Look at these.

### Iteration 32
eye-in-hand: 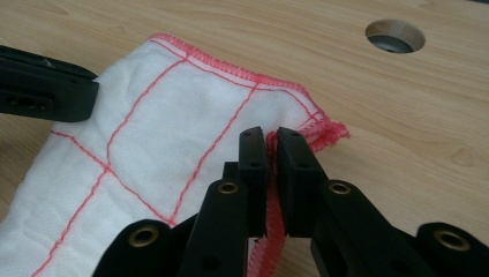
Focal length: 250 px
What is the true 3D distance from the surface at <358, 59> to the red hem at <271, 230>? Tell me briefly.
About 17.6 centimeters.
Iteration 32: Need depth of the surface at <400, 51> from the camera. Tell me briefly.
Somewhere near 22.6 centimeters.
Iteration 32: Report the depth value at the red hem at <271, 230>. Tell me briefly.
Close to 9.3 centimeters.

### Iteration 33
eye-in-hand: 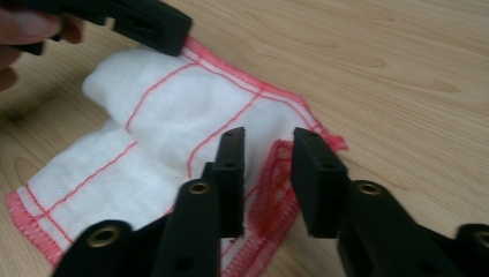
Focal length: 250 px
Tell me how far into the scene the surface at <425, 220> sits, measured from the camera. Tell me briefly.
Looks like 12.8 centimeters.
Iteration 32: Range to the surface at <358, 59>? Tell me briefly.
Somewhere near 20.9 centimeters.
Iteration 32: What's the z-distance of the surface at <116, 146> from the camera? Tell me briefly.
I'd say 11.5 centimeters.
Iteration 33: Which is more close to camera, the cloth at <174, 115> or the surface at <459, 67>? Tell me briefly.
The nearer one is the cloth at <174, 115>.
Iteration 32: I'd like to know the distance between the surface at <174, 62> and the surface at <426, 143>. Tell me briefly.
Around 16.6 centimeters.
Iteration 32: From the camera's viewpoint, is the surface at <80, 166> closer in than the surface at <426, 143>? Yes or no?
yes
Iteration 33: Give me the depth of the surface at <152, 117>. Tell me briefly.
About 14.3 centimeters from the camera.
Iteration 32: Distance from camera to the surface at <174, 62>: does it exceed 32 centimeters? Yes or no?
no
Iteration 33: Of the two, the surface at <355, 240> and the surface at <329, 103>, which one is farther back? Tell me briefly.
The surface at <329, 103>, it's more distant.
